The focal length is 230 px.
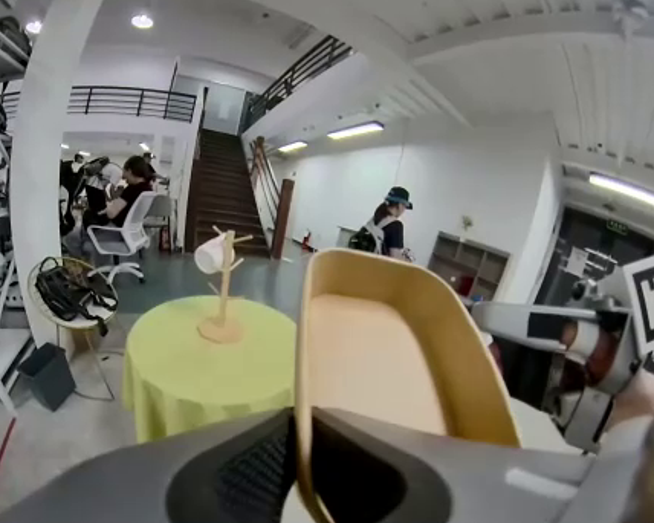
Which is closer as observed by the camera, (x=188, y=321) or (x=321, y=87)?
(x=188, y=321)

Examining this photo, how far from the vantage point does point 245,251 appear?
3.447m

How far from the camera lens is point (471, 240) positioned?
2372 mm

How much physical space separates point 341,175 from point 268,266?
231.7cm

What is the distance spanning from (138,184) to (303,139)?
12.402ft

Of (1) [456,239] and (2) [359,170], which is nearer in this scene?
(1) [456,239]

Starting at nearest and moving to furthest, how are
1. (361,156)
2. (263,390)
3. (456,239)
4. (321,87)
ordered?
(263,390) < (456,239) < (321,87) < (361,156)

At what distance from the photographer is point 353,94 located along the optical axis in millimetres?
2700

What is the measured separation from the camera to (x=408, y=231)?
10.016 feet

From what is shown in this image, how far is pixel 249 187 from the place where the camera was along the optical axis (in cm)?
458.9

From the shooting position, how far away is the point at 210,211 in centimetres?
354.1

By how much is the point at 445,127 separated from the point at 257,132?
3.846 meters

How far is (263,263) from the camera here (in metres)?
3.237

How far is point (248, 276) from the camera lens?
261.0 cm

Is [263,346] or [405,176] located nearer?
[263,346]

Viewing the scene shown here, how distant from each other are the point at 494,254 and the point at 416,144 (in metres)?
1.811

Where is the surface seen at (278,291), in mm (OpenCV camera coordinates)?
(-517, 317, 2433)

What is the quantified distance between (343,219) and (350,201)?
345 mm

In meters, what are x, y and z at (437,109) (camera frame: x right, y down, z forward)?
(1.445, -1.977, 2.699)

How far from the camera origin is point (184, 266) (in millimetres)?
2314

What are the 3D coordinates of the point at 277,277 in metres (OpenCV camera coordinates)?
(-0.622, 0.195, 2.851)

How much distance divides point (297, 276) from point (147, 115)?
5776mm

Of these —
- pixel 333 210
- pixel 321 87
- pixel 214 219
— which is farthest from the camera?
pixel 333 210
